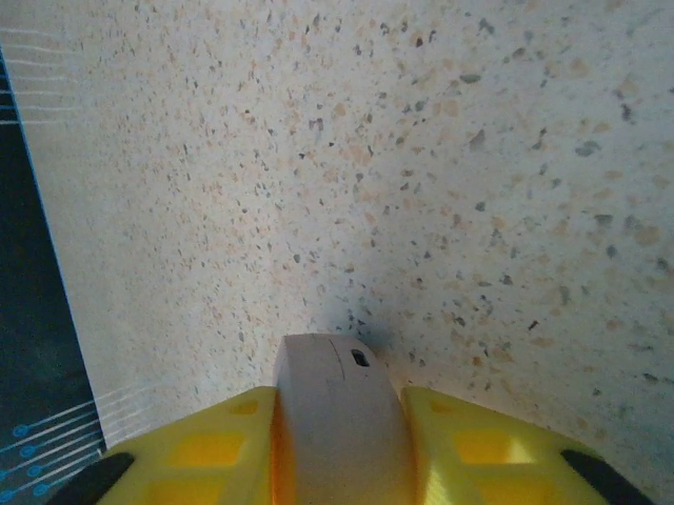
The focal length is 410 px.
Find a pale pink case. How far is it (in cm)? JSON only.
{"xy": [342, 421], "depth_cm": 7.8}
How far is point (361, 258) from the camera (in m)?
0.113
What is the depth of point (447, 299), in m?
0.095
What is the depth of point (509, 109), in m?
0.075
